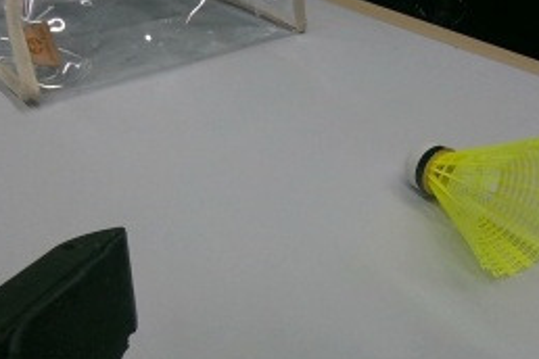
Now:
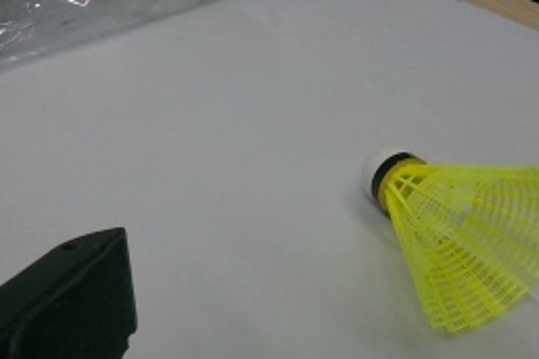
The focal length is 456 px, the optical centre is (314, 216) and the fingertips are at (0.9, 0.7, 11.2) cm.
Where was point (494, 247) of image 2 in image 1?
[518, 215]
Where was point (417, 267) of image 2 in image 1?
[463, 231]
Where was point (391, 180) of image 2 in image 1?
[434, 165]
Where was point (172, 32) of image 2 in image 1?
[222, 68]
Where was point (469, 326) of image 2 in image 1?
[507, 273]
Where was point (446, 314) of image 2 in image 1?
[488, 263]
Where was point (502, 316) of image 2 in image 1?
[531, 267]
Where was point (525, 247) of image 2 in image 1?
out of view
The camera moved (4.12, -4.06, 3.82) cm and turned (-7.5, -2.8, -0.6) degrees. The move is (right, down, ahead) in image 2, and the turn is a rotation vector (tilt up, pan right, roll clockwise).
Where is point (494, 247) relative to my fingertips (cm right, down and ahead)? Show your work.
Same point in image 1: (518, 215)
Lens distortion: small
With the camera's turn undone = (518, 215) rotated by (7.5, 2.8, 0.6) degrees = (548, 157)
Parallax in y = 157 − 247 = -90 px
Pixels from centre = 157 − 216 = -59 px
Depth = (focal length × move down − pixels from centre × move ahead) ÷ parallax = (456 × (-4.06) − (-59) × 3.82) ÷ (-90) = (-1851.36 − (-225.38)) ÷ (-90) = -1625.98 ÷ (-90) = 18.1 cm
Right of the camera = (x − centre x) × depth ÷ focal length = (494 − 314) × 18.1 ÷ 456 = 7.1 cm
Down from the camera = (y − centre y) × depth ÷ focal length = (247 − 216) × 18.1 ÷ 456 = 1.2 cm
Offset = (right, down, depth) − fingertips = (7.1, 1.2, 18.1) − (0.9, 0.7, 11.2) = (6.2, 0.5, 6.9) cm
Is that point where the fingertips would close? no
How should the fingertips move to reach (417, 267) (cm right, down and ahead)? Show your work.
Same point in image 1: (463, 231)
Lens distortion: small
With the camera's turn undone = (463, 231) rotated by (7.5, 2.8, 0.6) degrees = (489, 173)
Parallax in y = 173 − 267 = -94 px
Pixels from centre = 173 − 216 = -43 px
Depth = (focal length × move down − pixels from centre × move ahead) ÷ parallax = (456 × (-4.06) − (-43) × 3.82) ÷ (-94) = (-1851.36 − (-164.26)) ÷ (-94) = -1687.1 ÷ (-94) = 17.9 cm
Right of the camera = (x − centre x) × depth ÷ focal length = (417 − 314) × 17.9 ÷ 456 = 4.0 cm
Down from the camera = (y − centre y) × depth ÷ focal length = (267 − 216) × 17.9 ÷ 456 = 2.0 cm
Offset = (right, down, depth) − fingertips = (4.0, 2.0, 17.9) − (0.9, 0.7, 11.2) = (3.1, 1.3, 6.7) cm
Is that point where the fingertips would close? no
